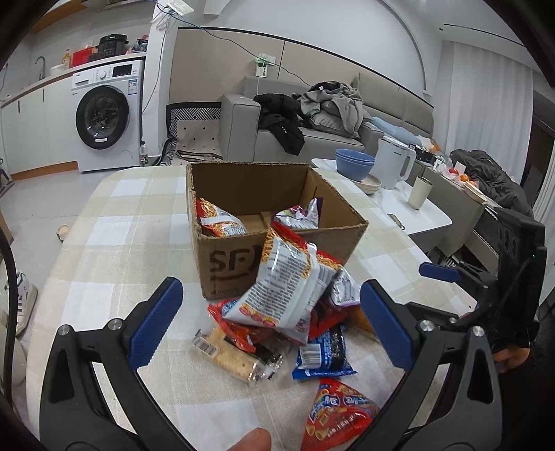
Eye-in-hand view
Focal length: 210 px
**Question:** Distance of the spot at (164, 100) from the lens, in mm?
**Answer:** approximately 1692 millimetres

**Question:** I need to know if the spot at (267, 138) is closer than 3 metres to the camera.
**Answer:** yes

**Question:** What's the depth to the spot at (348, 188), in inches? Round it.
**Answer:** approximately 25 inches

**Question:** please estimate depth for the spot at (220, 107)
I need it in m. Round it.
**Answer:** approximately 2.03 metres

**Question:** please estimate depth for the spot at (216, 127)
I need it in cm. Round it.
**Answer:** approximately 215 centimetres

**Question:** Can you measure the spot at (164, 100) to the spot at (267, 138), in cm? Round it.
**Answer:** approximately 121 centimetres

